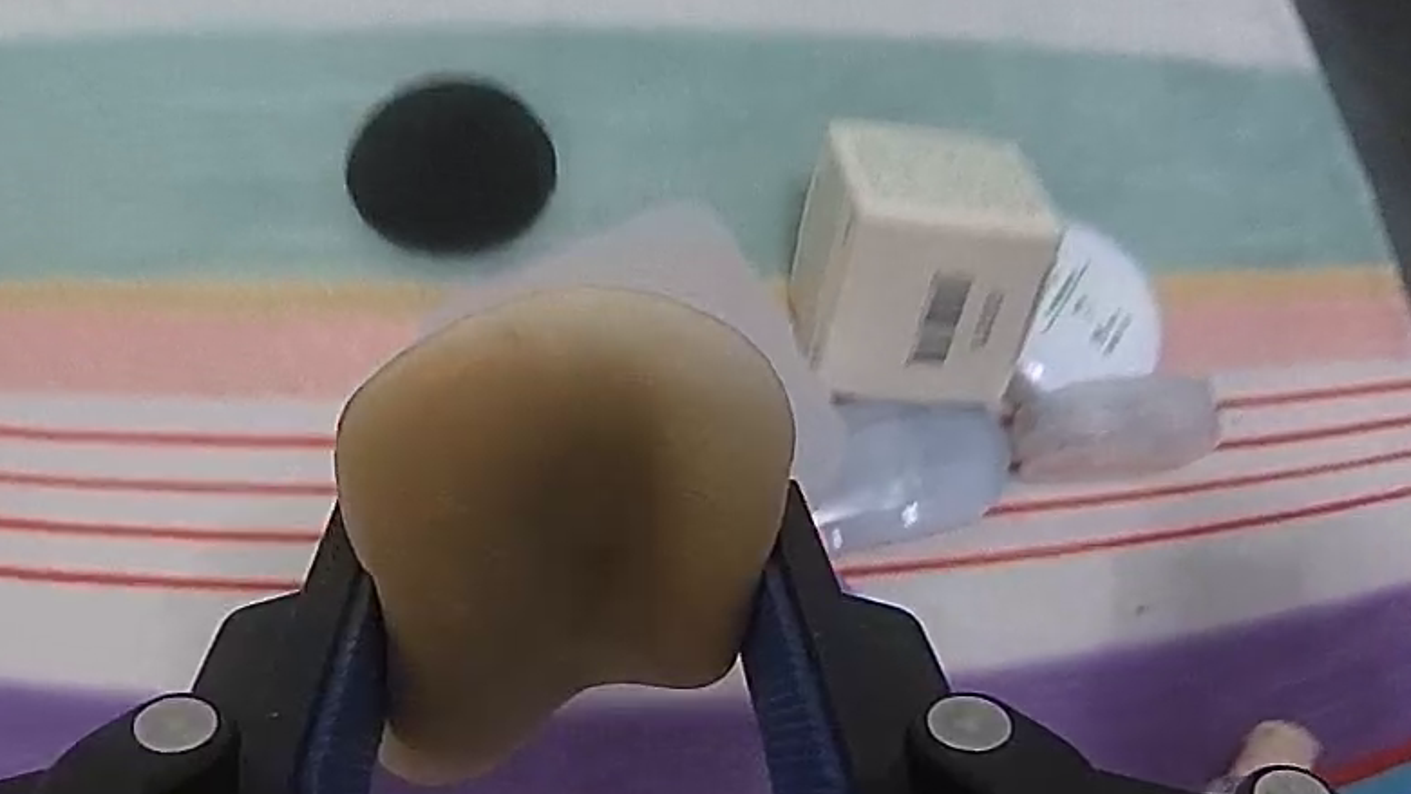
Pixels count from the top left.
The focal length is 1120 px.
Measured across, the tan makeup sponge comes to 4 centimeters.
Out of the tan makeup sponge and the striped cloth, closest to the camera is the tan makeup sponge.
